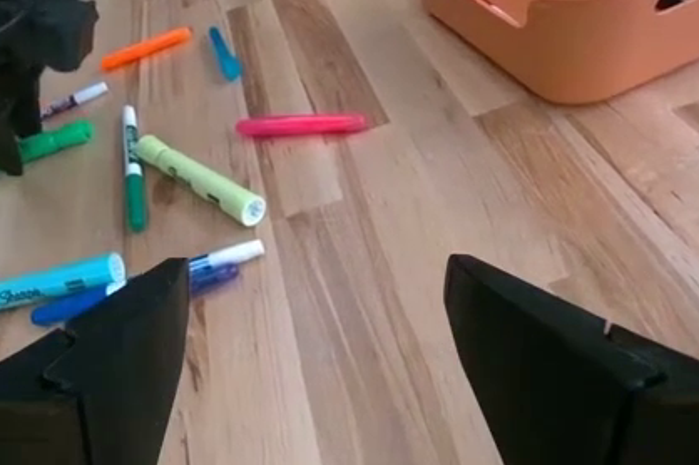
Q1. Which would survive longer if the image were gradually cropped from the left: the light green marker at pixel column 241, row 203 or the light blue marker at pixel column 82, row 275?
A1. the light green marker

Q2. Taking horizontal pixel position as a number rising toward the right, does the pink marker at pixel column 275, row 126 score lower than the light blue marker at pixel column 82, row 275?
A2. no

